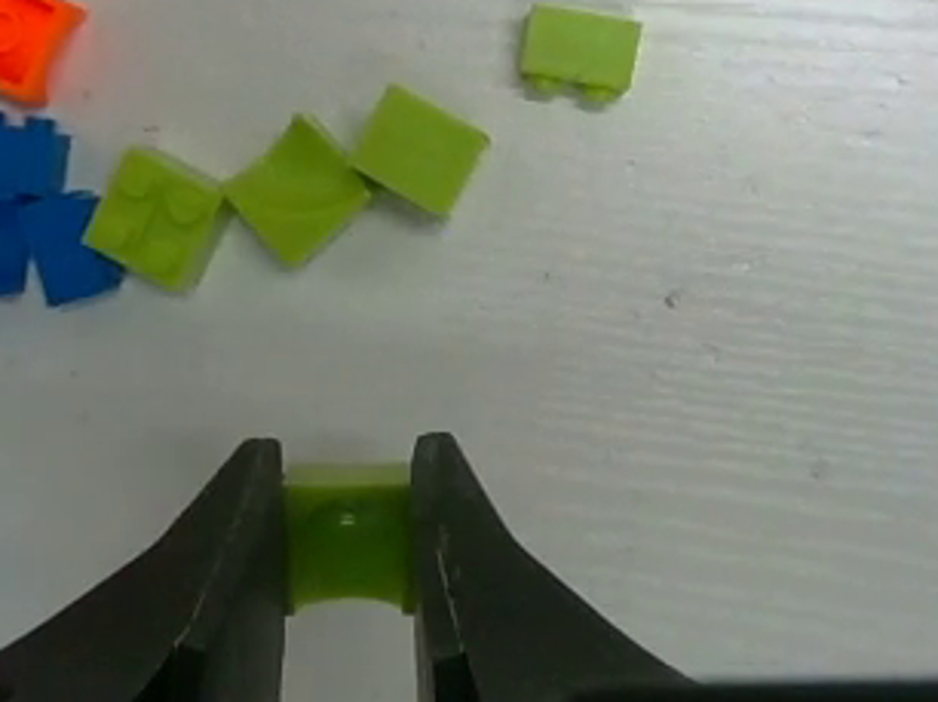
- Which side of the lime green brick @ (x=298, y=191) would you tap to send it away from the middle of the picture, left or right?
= right
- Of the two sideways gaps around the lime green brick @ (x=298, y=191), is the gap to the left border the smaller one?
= yes
